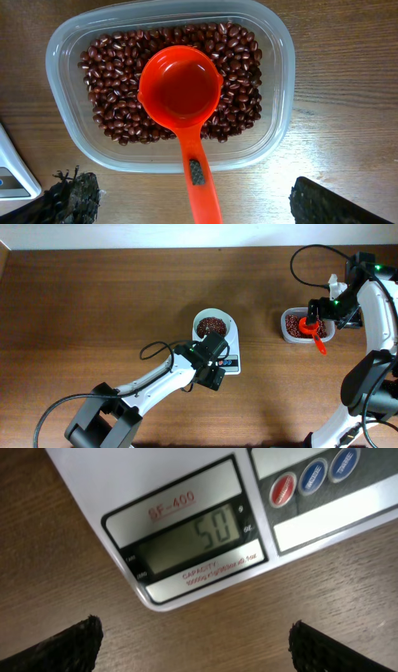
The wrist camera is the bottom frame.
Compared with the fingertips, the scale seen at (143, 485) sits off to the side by 2.4 cm to the left.
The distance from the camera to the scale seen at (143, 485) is 8.9 cm.
